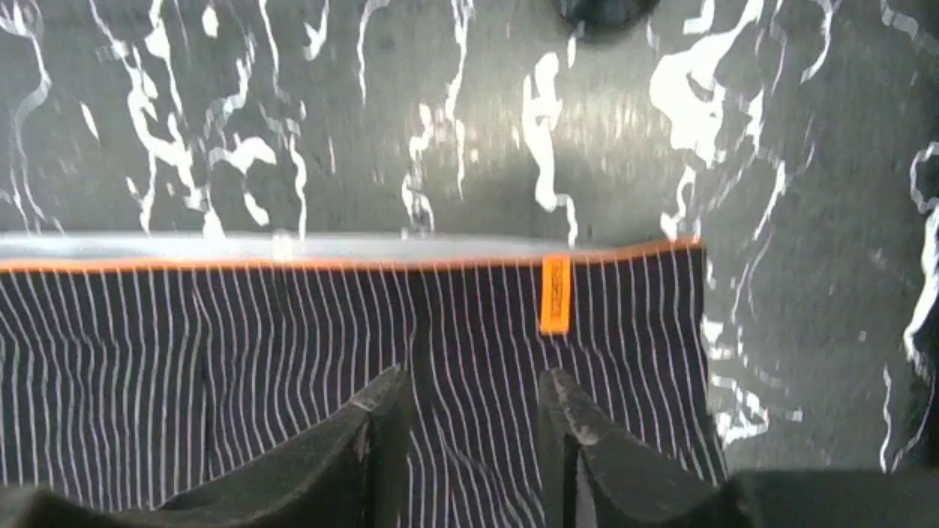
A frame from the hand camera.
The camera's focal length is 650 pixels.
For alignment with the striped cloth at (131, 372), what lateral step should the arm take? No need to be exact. left by 14cm
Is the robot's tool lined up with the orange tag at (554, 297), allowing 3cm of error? no
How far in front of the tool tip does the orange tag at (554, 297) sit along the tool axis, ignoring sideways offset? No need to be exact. 7cm
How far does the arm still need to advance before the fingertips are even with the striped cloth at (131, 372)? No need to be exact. 7cm
